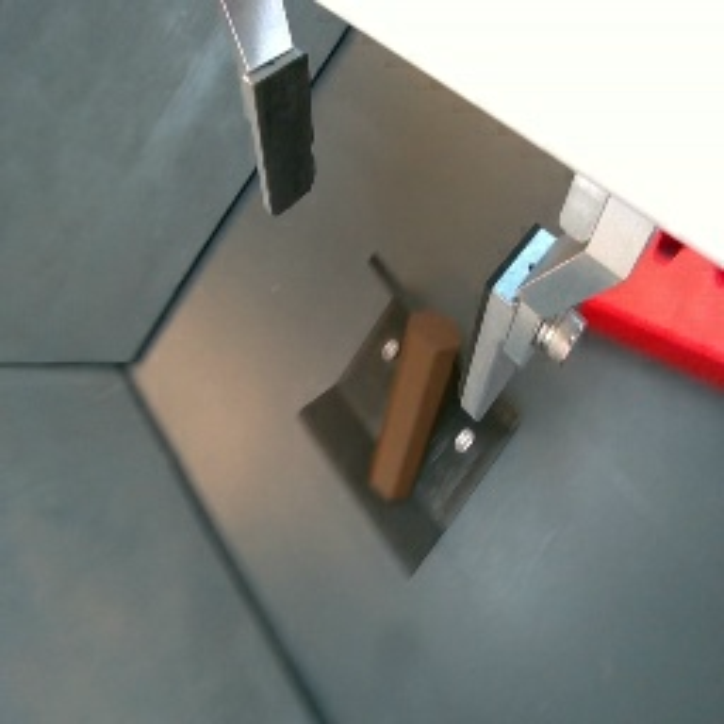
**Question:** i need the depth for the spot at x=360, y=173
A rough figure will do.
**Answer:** 15 in.

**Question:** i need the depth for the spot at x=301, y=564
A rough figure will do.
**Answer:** 14 in.

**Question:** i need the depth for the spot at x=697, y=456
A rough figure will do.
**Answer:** 11 in.

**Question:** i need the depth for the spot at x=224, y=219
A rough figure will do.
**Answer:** 17 in.

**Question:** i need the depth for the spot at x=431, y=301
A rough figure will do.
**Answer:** 14 in.

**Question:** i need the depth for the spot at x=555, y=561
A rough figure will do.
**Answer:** 12 in.

